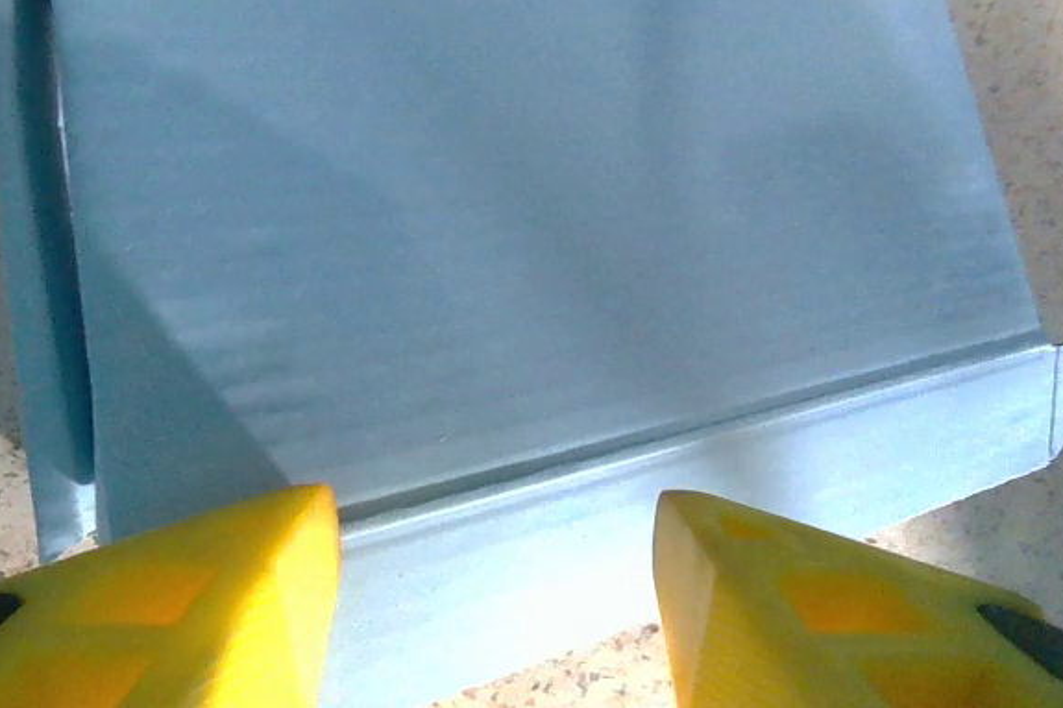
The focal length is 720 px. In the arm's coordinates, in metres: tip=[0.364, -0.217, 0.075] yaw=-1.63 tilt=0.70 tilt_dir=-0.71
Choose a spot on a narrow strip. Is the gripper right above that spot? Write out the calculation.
Narrow strip: at (688, 457)
Going straight down, the gripper lands at: (455, 504)
Offset right in the picture ≈ 0.041 m
Offset up in the picture ≈ 0.003 m
Picture right, in the arm's axes = (cos(yaw), sin(yaw)) = (cos(-1.63), sin(-1.63)) = (-0.059, -0.998)
Picture up, in the arm's axes = (-sin(yaw), cos(yaw)) = (0.998, -0.059)
Move = offset right × picture right + offset up × picture up = 0.041 × (-0.059, -0.998) + 0.003 × (0.998, -0.059) = (0.001, -0.041) m
Goal = tip + move = (0.364, -0.217) + (0.001, -0.041) = (0.365, -0.258) m
Distance to move = √(0.001² + (-0.041)²) = 0.041 m
Lined up (within 0.02 m)? 0.041 ≥ 0.02, so no
